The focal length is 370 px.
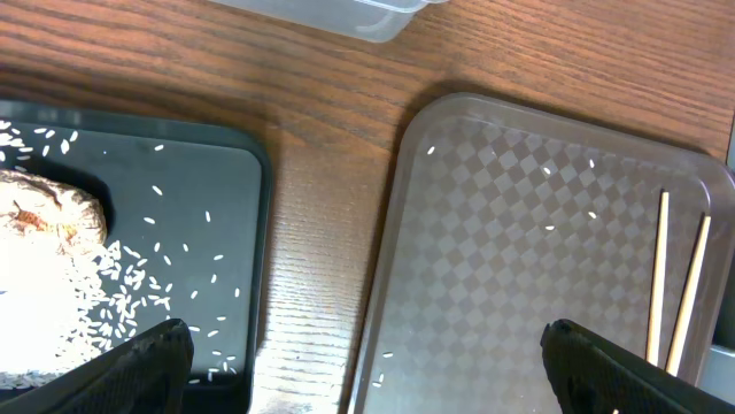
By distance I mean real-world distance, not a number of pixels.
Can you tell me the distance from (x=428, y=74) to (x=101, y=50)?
0.216 metres

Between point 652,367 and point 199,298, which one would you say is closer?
point 652,367

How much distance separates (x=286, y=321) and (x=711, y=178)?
1.209 ft

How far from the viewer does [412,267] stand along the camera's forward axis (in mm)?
278

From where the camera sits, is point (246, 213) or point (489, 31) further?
point (489, 31)

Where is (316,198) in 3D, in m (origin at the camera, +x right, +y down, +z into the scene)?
(-0.038, -0.007, 0.264)

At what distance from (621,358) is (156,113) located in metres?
0.270

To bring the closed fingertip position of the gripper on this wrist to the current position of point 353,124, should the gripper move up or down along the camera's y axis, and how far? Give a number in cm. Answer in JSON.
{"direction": "up", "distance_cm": 9.3}

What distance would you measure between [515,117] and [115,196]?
28.3 centimetres

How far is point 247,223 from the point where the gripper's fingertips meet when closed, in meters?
0.181

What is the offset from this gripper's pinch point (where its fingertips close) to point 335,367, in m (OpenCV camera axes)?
(-0.024, 0.085, 0.181)

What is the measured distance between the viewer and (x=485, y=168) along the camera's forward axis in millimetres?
281

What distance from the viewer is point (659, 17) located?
299 millimetres

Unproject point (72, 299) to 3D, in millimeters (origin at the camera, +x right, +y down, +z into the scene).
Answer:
(-193, 59, 240)

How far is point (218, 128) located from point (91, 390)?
0.685 ft

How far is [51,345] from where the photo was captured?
239 mm

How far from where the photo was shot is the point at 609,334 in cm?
31.3

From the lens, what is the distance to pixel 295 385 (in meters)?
0.272

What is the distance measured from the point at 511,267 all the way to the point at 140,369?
268 millimetres

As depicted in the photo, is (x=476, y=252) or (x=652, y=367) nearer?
(x=652, y=367)

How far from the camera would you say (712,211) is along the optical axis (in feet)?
1.040

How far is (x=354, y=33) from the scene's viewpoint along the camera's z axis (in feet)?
0.846

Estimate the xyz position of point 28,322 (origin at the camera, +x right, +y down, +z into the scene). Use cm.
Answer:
(-21.9, 7.3, 23.6)

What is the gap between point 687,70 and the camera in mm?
308

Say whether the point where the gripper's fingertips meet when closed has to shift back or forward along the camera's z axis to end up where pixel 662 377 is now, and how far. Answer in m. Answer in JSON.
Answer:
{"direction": "back", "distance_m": 0.031}
